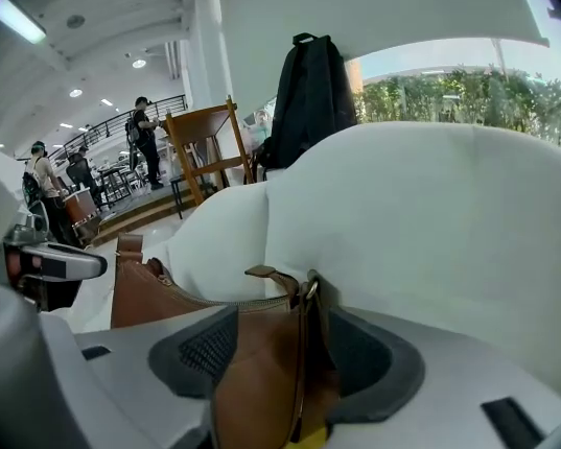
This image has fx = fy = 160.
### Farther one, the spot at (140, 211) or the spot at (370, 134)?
The spot at (140, 211)

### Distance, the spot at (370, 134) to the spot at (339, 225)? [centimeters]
10.3 cm

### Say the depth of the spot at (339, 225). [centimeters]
13.9 cm

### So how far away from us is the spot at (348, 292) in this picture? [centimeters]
11.7 cm

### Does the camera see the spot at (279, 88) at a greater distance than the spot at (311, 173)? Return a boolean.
True

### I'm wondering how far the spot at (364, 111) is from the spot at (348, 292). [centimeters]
62.8 cm

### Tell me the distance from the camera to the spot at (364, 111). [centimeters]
46.1 cm

